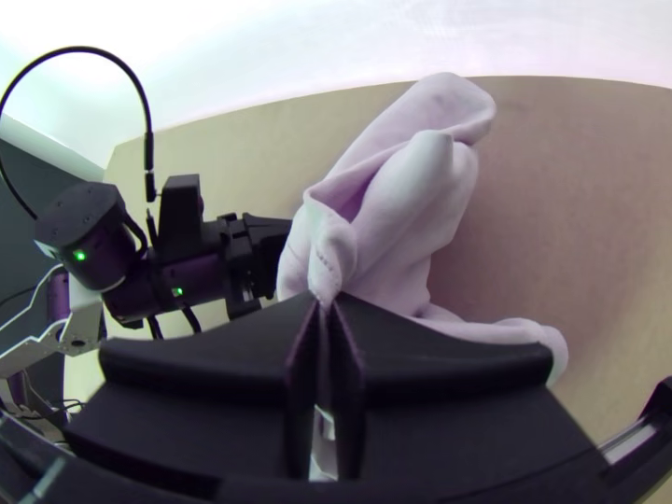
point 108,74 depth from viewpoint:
399 mm.
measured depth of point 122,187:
586 mm.
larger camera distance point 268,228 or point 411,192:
Point 268,228.
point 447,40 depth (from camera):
270 mm.
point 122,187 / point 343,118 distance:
543 mm.
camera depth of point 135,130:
606 mm.
